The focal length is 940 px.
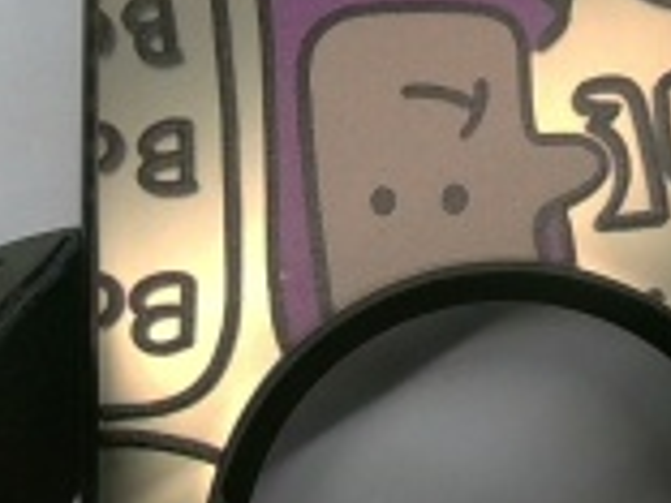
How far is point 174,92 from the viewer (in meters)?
0.086

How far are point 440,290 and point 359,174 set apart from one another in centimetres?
1.3

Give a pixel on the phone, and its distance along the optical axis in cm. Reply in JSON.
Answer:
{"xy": [423, 75], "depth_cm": 8.4}

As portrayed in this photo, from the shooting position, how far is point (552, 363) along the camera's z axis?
0.103m

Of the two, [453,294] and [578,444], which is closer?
[453,294]

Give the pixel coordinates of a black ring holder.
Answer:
(505,290)

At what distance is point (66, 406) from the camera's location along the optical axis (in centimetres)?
8.4

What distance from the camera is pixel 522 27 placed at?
85 mm

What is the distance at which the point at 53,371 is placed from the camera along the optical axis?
0.082 meters

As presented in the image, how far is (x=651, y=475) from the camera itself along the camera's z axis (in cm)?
10.1

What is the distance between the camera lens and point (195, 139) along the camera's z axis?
85mm

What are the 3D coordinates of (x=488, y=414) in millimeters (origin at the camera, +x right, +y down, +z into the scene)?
(17, 18, 103)

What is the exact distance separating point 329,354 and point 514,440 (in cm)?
3.2

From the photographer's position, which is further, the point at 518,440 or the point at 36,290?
the point at 518,440

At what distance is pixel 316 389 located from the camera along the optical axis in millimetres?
104

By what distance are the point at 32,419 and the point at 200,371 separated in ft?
0.047

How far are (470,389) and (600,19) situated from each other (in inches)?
1.66

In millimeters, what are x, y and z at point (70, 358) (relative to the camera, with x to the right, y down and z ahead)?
(-24, 10, 85)
